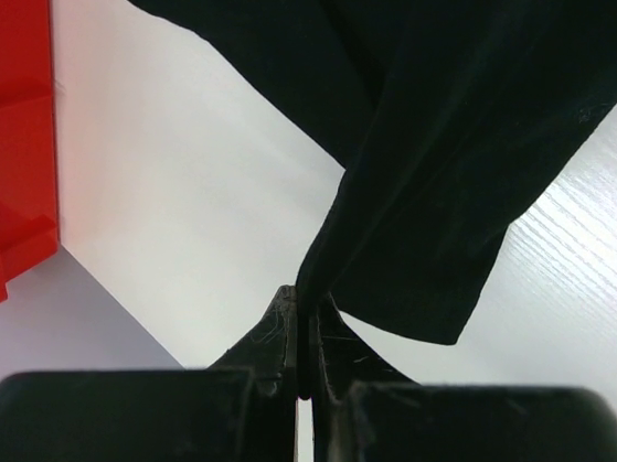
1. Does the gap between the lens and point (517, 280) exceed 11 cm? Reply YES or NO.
YES.
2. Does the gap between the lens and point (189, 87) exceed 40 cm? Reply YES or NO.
NO.
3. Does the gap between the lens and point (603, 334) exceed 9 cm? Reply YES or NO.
YES.
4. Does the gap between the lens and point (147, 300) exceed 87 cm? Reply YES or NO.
NO.
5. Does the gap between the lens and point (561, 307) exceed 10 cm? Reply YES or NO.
YES.
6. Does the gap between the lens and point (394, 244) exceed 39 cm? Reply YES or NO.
NO.
